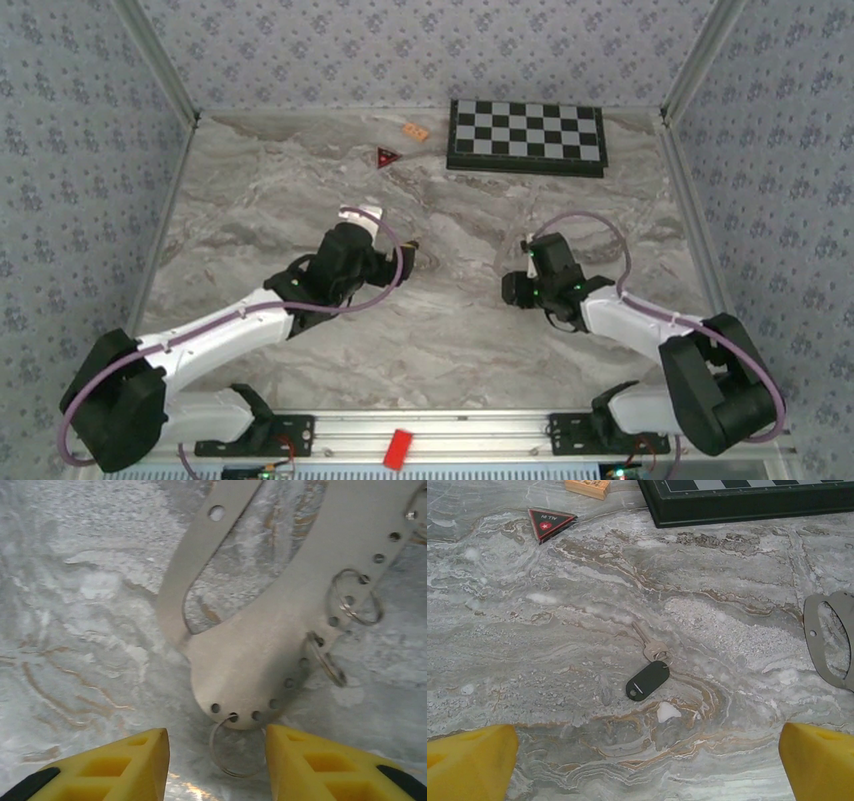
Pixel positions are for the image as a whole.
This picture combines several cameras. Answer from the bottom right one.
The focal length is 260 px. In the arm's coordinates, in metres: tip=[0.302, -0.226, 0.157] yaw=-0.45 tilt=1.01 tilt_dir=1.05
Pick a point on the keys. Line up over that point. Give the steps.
Keys: at (649, 674)
Going straight down, the gripper lands at: (628, 775)
Gap right in the picture ≈ 0.017 m
Gap up in the picture ≈ 0.086 m
Picture right, in the arm's axes = (cos(yaw), sin(yaw)) = (cos(-0.45), sin(-0.45)) = (0.900, -0.435)
Picture up, in the arm's axes = (-sin(yaw), cos(yaw)) = (0.435, 0.900)
Move = gap right × picture right + gap up × picture up = 0.017 × (0.900, -0.435) + 0.086 × (0.435, 0.900) = (0.053, 0.070) m
Goal = tip + move = (0.302, -0.226) + (0.053, 0.070) = (0.355, -0.156) m
Length of the move = √(0.053² + 0.070²) = 0.088 m
Lined up to begin with (within 0.02 m)? 0.088 ≥ 0.02, so no
